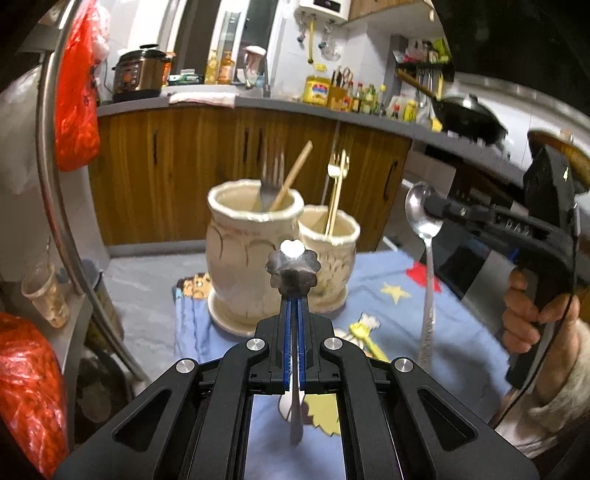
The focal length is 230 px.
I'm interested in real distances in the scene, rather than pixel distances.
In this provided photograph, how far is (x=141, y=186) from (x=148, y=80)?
0.514m

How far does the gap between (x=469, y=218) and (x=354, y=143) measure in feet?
2.812

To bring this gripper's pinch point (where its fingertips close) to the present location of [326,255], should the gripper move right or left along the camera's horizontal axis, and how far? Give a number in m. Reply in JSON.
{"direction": "right", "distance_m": 0.032}

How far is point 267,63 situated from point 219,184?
1.042 meters

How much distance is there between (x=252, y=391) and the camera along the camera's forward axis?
68 mm

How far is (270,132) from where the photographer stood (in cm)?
91.4

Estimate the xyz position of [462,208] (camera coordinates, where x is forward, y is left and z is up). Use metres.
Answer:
(0.157, -0.146, 0.031)

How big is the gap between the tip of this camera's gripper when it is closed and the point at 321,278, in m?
0.111

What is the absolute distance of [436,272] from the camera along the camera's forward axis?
61.4 cm

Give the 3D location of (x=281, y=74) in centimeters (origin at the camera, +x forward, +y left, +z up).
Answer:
(118.4, 8.8, 111.0)

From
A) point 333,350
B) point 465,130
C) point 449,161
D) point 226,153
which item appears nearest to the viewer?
point 333,350

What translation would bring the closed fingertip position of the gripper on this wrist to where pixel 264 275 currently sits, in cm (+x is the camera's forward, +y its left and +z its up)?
(5.6, 2.6, 0.9)

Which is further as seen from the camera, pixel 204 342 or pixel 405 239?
pixel 405 239

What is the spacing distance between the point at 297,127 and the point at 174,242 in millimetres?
821

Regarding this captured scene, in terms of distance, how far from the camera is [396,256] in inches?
17.38

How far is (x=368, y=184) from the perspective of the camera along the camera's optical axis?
0.844 metres

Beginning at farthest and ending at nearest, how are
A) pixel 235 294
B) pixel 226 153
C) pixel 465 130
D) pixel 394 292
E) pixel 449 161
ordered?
pixel 226 153, pixel 465 130, pixel 449 161, pixel 394 292, pixel 235 294

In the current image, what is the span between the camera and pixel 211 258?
18.9 cm

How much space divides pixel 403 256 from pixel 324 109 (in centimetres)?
79.6

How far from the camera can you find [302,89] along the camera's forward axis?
1.278 metres

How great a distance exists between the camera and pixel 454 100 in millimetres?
547

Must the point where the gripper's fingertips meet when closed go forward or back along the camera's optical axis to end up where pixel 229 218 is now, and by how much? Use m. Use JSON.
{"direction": "forward", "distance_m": 0.032}

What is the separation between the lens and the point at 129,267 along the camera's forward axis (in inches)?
36.97

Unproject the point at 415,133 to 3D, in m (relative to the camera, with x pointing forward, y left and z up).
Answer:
(0.561, -0.364, 0.334)

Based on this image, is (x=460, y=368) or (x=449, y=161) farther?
(x=449, y=161)

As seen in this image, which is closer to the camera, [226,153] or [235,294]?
[235,294]

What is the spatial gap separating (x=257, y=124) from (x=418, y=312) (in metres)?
0.913
